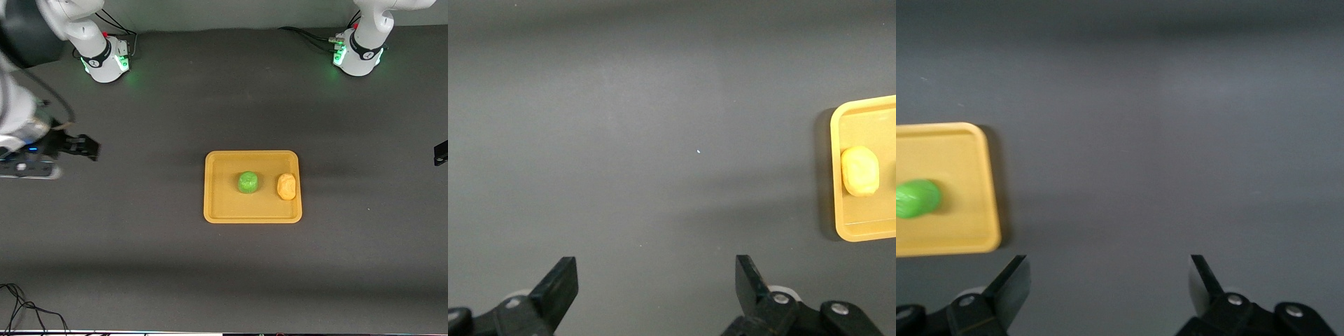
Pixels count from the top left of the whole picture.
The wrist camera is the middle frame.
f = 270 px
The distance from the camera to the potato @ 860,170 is 46.4 cm.
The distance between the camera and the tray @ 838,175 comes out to 49.3 cm.
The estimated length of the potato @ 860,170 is 8.9 cm.
